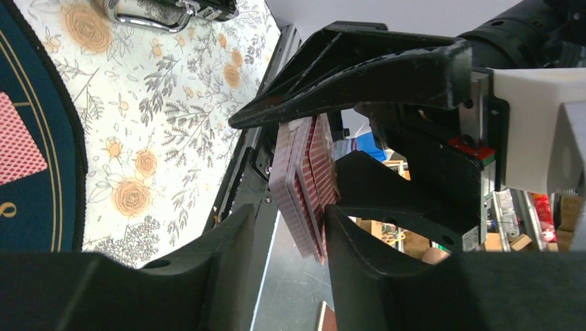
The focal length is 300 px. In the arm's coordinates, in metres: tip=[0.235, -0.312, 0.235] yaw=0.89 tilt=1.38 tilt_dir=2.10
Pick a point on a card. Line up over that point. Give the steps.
Card: at (23, 162)
Spot straight below the gripper: (290, 205)
Gap right in the picture ≈ -0.040 m
Gap up in the picture ≈ 0.045 m
Picture right, in the arm's axes = (cos(yaw), sin(yaw)) = (cos(0.89), sin(0.89)) = (0.629, 0.777)
Picture up, in the arm's axes = (-sin(yaw), cos(yaw)) = (-0.777, 0.629)
Move = gap right · picture right + gap up · picture up = -0.040 · (0.629, 0.777) + 0.045 · (-0.777, 0.629) = (-0.060, -0.003) m
Goal = tip + move = (0.235, -0.312) + (-0.060, -0.003) = (0.175, -0.315) m
Length of the move = √((-0.060)² + (-0.003)²) = 0.060 m
Already lined up (within 0.02 m)? 0.060 ≥ 0.02, so no
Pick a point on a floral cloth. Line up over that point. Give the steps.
Floral cloth: at (159, 85)
Spot straight below the gripper: (290, 205)
Gap right in the picture ≈ 0.067 m, after correcting for the viewing angle (in raw pixels, the point is left of the landing spot)
Gap up in the picture ≈ 0.174 m
Picture right, in the arm's axes = (cos(yaw), sin(yaw)) = (cos(0.89), sin(0.89)) = (0.629, 0.777)
Picture up, in the arm's axes = (-sin(yaw), cos(yaw)) = (-0.777, 0.629)
Move = gap right · picture right + gap up · picture up = 0.067 · (0.629, 0.777) + 0.174 · (-0.777, 0.629) = (-0.093, 0.162) m
Goal = tip + move = (0.235, -0.312) + (-0.093, 0.162) = (0.142, -0.150) m
Length of the move = √((-0.093)² + 0.162²) = 0.187 m
Already lined up (within 0.02 m)? 0.187 ≥ 0.02, so no
